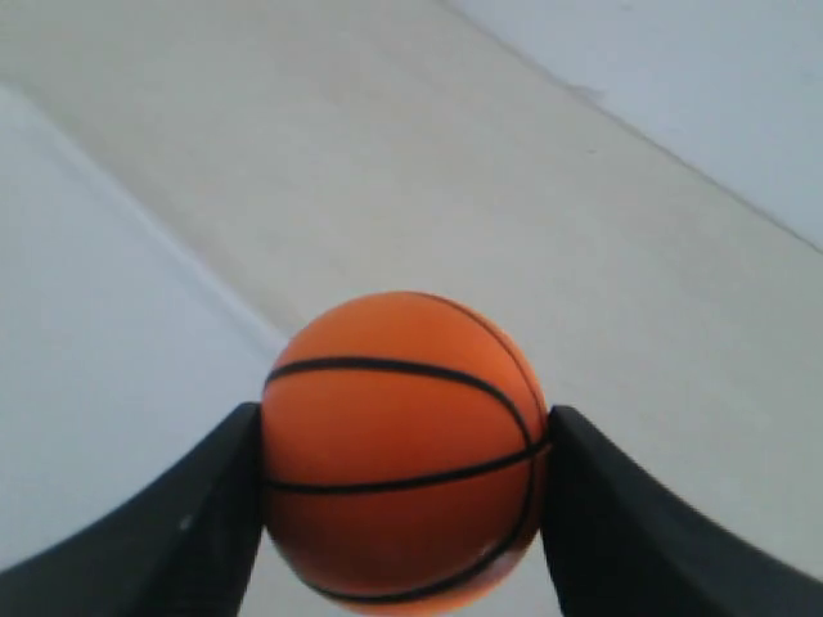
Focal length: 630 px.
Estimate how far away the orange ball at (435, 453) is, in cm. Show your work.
Physical size ≈ 4.7 cm
Endpoints: (264, 453), (544, 453)
Size in the image = 544 - 264 = 280 px
Depth = focal length * physical size / size in the image = 630 * 4.7 / 280 = 10.6 cm
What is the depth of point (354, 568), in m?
0.067
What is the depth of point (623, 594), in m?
0.083
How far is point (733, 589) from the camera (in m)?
0.067
